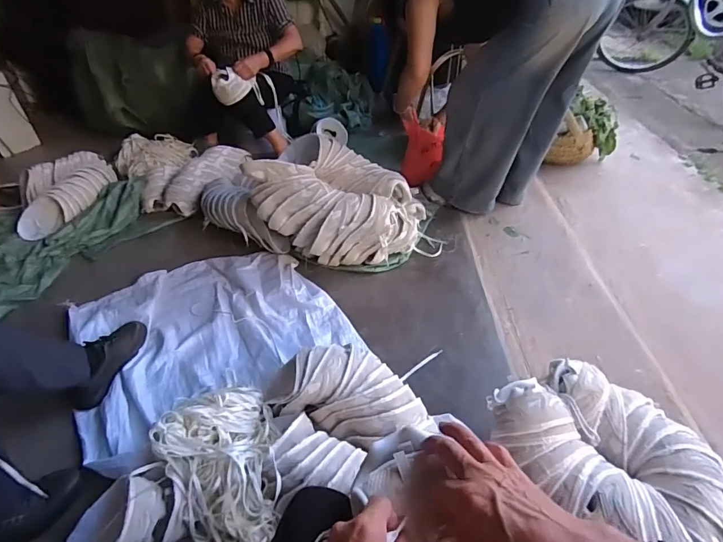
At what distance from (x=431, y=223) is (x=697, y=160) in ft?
4.233

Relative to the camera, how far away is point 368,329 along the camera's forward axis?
1.303m

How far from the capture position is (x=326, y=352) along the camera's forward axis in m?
1.014

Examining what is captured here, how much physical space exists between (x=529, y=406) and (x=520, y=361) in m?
0.395

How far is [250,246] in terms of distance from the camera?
63.22 inches

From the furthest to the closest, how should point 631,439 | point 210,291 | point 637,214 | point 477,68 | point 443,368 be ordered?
point 637,214
point 210,291
point 477,68
point 443,368
point 631,439

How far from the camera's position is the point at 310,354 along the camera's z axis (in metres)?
1.013

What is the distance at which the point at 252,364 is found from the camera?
1.194 m

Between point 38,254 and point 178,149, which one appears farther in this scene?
point 178,149

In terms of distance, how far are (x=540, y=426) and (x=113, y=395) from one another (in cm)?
106.4

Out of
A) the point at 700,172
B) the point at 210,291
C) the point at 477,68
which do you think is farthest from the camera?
the point at 700,172

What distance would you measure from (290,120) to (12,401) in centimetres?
186.8

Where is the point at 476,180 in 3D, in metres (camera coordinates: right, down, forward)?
(0.420, -0.334, 1.611)

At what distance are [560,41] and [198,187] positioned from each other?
137.7 cm

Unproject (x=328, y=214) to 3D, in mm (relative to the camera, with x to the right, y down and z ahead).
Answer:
(-107, -178, 1334)

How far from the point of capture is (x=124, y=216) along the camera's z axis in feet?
6.050

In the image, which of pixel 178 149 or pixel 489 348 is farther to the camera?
pixel 178 149

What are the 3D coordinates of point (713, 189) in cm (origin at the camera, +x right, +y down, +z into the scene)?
(141.8, -33.2, 181.5)

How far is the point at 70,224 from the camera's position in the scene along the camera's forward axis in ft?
6.112

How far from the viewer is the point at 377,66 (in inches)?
100.36

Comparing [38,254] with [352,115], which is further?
[352,115]

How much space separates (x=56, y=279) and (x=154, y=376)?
87.6cm

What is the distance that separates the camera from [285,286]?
142.3 cm
